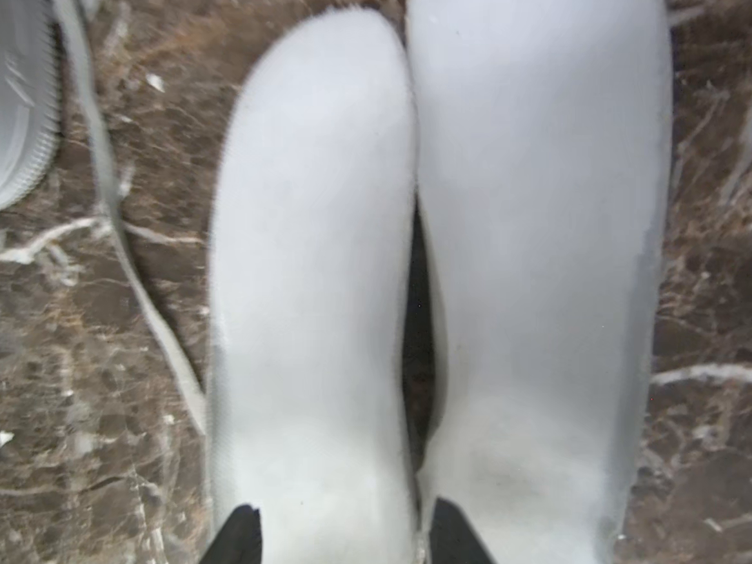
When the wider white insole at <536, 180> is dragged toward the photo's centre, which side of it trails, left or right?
right
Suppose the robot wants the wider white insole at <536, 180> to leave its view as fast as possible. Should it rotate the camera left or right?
left
